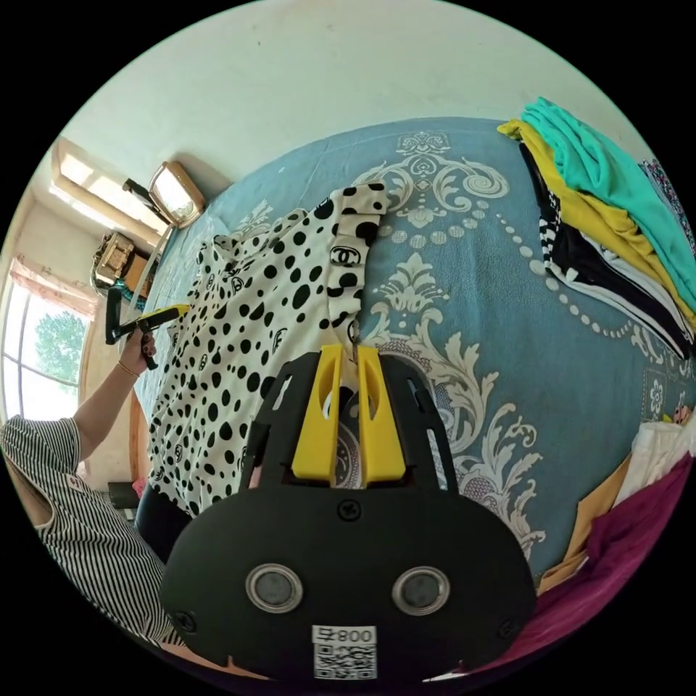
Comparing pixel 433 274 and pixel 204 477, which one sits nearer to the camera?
pixel 433 274

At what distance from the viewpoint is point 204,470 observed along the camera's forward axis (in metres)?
0.34

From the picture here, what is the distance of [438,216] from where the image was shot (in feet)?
0.91

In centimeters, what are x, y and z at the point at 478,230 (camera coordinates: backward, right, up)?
(-24.5, 20.1, 19.2)

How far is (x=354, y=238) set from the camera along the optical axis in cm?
30.5

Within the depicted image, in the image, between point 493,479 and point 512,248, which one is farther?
point 512,248

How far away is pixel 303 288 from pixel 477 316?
0.28 m

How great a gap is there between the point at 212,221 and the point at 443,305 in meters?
1.15

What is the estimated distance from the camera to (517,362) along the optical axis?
190 millimetres

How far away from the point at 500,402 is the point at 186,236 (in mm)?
1716

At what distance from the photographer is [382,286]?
11.26 inches

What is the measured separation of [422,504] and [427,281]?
27.2 cm

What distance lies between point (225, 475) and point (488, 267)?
1.905 feet

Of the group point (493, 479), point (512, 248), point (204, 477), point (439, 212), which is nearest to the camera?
point (493, 479)

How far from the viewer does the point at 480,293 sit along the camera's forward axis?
0.23m

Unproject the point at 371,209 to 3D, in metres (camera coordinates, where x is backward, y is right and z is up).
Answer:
(-0.299, 0.039, 0.248)

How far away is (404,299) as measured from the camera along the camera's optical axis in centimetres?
26.7

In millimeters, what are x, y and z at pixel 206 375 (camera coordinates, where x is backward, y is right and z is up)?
(-417, -342, -51)

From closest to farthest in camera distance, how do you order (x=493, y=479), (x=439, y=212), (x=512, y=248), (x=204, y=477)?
(x=493, y=479)
(x=512, y=248)
(x=439, y=212)
(x=204, y=477)

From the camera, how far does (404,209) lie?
30.7 cm

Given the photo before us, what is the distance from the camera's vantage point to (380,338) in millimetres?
266

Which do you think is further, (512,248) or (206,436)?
(206,436)

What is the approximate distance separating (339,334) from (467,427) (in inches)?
7.88
